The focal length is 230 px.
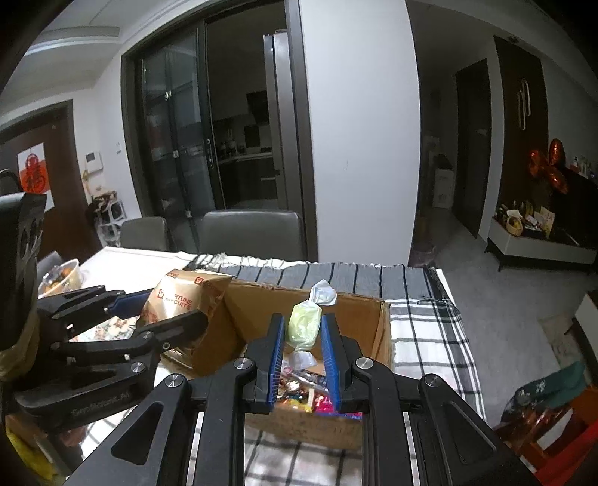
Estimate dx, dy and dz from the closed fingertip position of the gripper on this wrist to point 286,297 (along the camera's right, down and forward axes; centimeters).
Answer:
(-2.2, 1.3, 15.7)

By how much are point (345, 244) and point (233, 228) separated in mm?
884

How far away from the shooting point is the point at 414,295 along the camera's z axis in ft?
1.524

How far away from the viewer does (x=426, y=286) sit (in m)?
0.483

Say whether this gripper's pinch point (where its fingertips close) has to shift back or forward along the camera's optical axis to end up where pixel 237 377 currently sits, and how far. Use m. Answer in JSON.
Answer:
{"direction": "back", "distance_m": 0.058}

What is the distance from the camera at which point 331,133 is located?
109.9cm

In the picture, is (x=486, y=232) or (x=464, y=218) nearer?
(x=486, y=232)

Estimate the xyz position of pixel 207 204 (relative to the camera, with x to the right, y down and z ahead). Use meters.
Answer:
(-0.731, -0.412, 1.646)

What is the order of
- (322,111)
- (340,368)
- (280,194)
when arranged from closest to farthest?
(340,368) → (322,111) → (280,194)

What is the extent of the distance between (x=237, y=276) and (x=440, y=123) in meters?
3.444

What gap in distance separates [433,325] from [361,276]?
0.215m

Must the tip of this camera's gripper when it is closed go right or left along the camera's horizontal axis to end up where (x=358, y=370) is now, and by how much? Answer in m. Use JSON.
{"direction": "right", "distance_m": 0.019}

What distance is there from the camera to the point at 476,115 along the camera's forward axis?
1709 mm

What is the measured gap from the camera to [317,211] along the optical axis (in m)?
1.368

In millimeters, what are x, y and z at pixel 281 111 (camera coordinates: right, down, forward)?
(-136, -932, 1251)

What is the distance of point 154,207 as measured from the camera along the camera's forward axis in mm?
1770

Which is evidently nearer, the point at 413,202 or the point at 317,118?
the point at 317,118

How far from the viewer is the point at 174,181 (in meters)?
1.588

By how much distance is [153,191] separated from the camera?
5.526 ft

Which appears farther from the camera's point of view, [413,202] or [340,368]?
[413,202]

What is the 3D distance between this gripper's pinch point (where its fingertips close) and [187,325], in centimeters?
7.5

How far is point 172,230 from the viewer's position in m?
1.864

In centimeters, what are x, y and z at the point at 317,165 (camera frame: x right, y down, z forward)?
(8.3, -51.5, 121.5)

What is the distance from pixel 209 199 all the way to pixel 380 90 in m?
1.380

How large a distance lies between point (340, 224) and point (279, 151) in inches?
26.13

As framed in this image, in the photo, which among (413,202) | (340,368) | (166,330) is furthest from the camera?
(413,202)

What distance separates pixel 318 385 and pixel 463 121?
3.374 m
